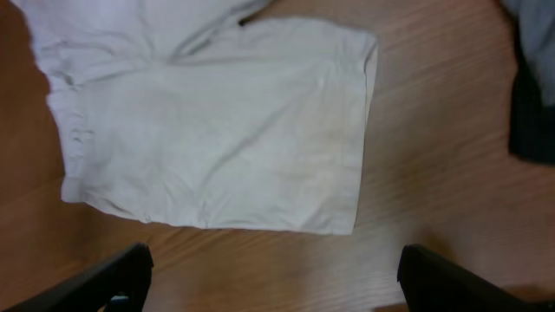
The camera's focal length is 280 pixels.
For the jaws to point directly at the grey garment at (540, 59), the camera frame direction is up.
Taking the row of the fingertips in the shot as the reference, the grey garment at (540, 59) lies above it.
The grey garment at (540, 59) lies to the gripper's right.
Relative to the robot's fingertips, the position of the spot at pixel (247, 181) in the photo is higher.
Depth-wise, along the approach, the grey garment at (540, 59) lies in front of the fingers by 22 centimeters.
